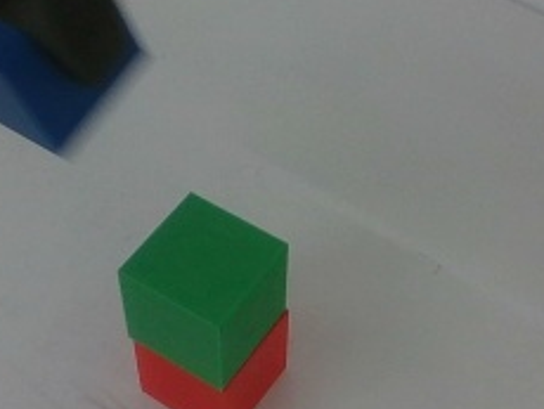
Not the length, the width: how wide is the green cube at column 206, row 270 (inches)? 2.6
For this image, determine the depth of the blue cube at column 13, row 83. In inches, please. 12.7
